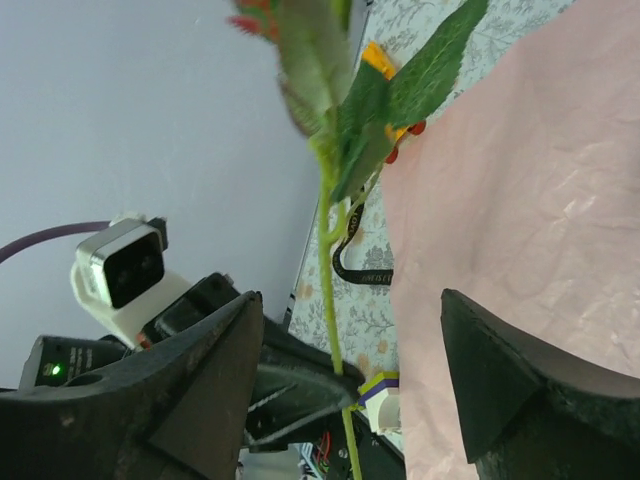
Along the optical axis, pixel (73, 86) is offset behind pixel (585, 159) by 14 inches.
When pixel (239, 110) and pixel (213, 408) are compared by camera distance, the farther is pixel (239, 110).
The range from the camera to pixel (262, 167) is 34 inches.
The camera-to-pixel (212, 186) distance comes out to 33 inches.
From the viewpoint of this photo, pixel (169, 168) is 32 inches away.
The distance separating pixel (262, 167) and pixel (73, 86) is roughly 13 inches.
